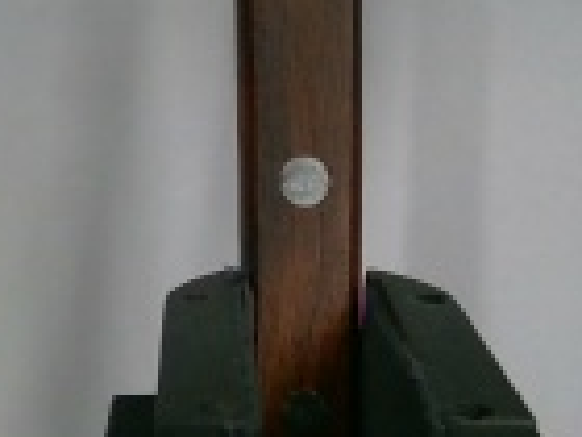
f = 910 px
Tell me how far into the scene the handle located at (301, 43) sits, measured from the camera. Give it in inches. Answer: 3.5 in
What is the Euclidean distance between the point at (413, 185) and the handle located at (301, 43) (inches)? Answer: 4.9 in
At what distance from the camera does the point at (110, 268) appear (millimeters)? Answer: 192 mm
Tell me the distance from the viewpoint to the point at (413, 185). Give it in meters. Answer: 0.209 m
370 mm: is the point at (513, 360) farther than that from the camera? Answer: No
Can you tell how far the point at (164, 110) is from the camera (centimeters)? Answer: 21.3 cm
